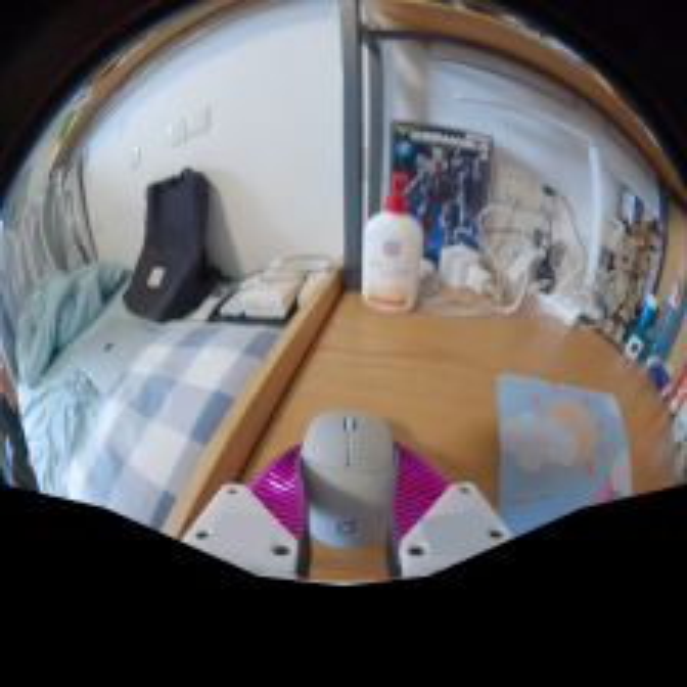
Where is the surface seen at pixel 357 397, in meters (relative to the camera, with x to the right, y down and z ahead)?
(0.014, 0.060, 0.292)

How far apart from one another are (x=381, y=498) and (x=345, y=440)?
0.036 m

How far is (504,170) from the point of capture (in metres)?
0.395

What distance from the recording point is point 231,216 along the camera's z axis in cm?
67.0

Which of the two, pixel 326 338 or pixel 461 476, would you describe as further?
pixel 326 338

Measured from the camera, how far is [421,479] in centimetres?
10.4

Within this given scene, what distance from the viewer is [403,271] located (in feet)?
1.171

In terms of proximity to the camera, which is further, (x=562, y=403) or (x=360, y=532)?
(x=562, y=403)

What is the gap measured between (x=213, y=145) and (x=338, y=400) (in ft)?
2.479

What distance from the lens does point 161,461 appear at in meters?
0.239

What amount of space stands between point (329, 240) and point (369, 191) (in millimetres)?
192

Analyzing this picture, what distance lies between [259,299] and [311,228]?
9.48 inches

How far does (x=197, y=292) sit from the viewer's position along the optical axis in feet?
2.254

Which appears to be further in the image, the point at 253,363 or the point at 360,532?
the point at 253,363

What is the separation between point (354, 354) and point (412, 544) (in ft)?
0.929

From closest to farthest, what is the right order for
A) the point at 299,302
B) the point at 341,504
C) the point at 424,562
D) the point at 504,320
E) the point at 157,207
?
the point at 424,562 < the point at 341,504 < the point at 504,320 < the point at 299,302 < the point at 157,207

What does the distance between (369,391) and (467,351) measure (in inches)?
5.99

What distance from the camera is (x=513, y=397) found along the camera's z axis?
0.276 metres

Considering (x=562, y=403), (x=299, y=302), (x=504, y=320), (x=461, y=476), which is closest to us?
(x=461, y=476)

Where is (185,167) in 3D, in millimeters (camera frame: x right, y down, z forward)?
(-494, -546, 581)

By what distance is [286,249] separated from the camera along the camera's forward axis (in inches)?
27.70

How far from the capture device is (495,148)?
0.373 meters

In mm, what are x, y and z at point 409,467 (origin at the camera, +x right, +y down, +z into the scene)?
(31, 60, 116)
